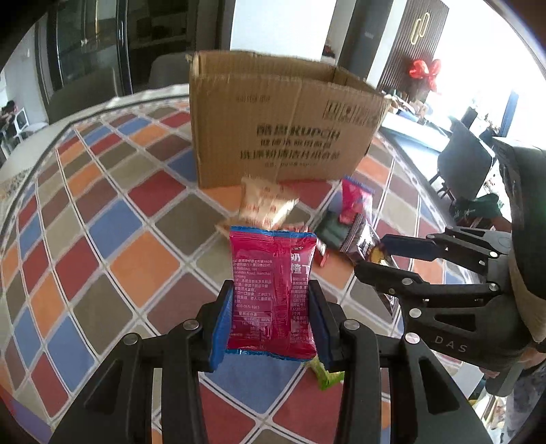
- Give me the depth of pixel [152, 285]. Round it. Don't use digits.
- eighteen centimetres
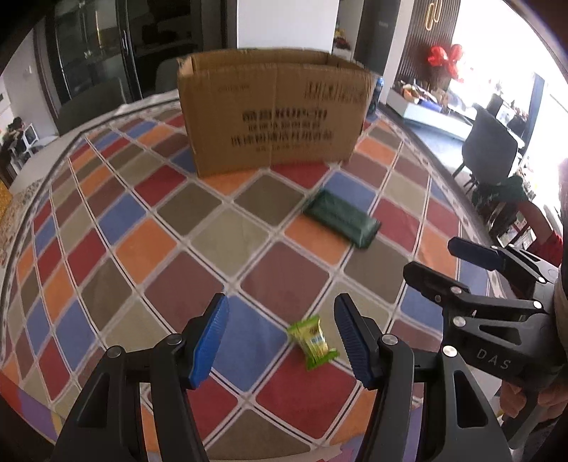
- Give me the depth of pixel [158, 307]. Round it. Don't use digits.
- nineteen centimetres
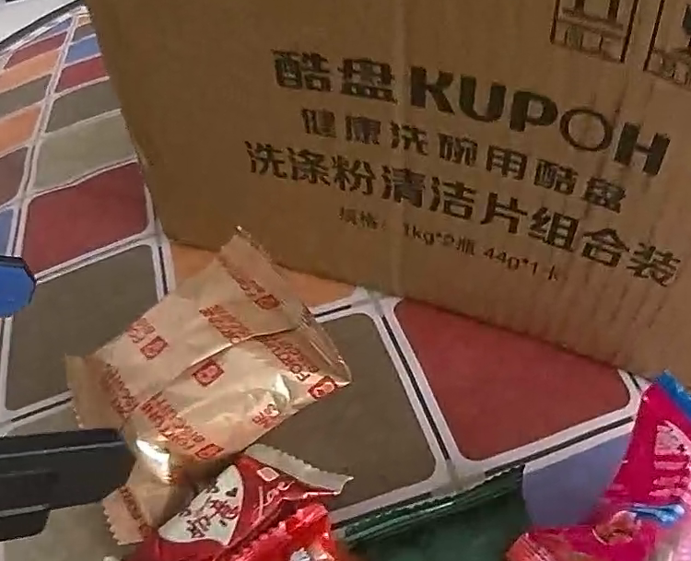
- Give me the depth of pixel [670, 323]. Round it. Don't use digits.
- fifteen centimetres
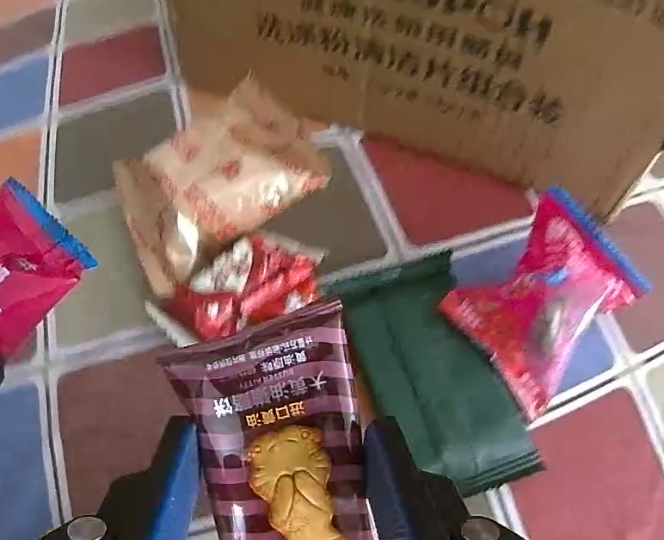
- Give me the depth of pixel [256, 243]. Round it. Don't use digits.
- twenty centimetres
